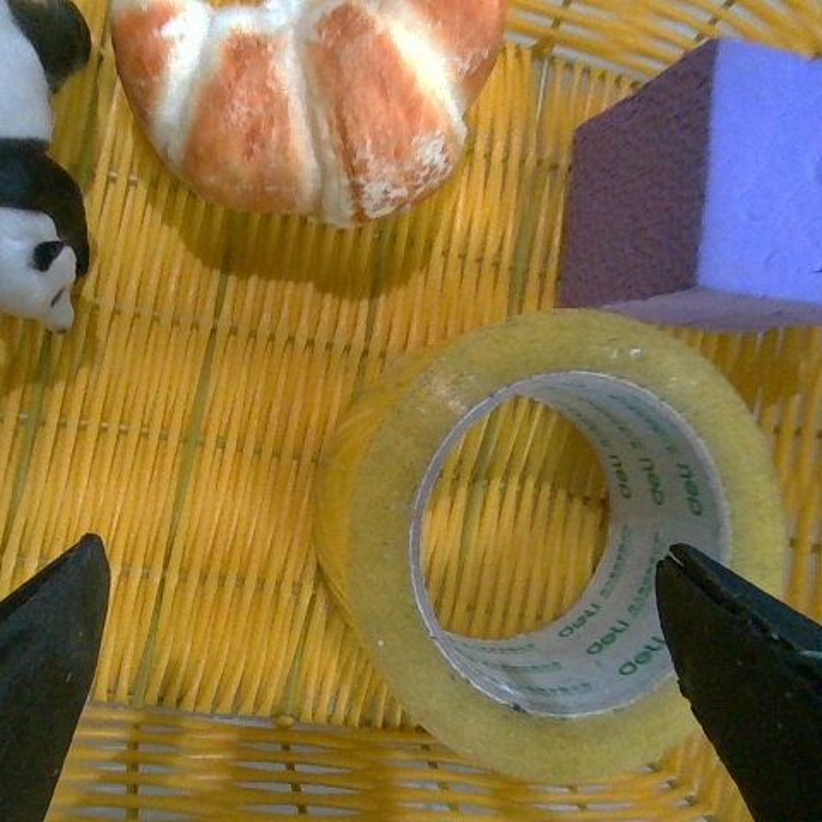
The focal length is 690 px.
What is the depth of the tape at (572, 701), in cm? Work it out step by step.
Physical size ~ 11.1 cm
Opposite edges: (453, 342), (675, 743)
Apparent size = sqrt((675 - 453)**2 + (743 - 342)**2) = 458 px
Depth = focal length * physical size / apparent size = 690 * 11.1 / 458 = 16.7 cm
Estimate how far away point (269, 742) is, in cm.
18.7
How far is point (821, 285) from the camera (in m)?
0.160
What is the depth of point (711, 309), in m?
0.178
